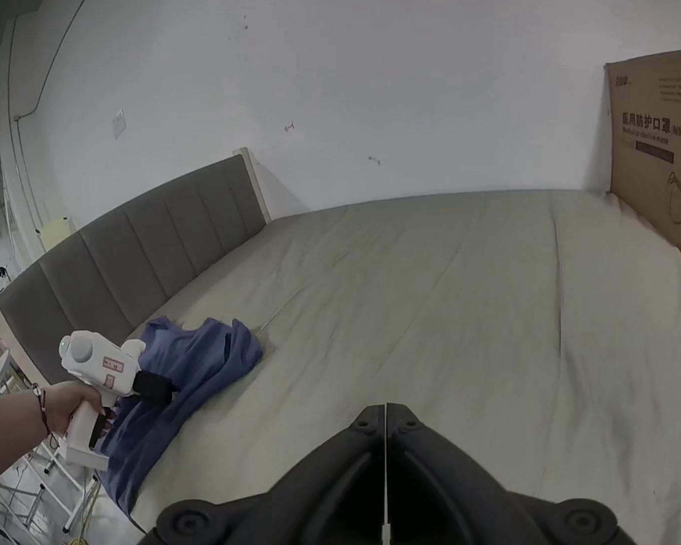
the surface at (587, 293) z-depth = 33.4 cm
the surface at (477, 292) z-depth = 42.9 cm
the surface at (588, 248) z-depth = 43.4 cm
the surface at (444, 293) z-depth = 45.5 cm
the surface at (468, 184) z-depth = 95.6 cm
